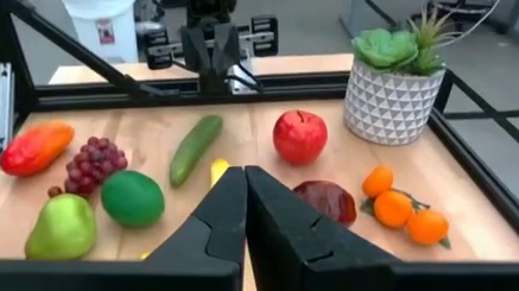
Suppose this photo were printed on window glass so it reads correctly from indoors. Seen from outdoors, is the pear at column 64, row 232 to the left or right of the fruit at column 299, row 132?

right

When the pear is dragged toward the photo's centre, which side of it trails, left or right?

left

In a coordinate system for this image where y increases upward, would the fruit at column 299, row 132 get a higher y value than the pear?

yes

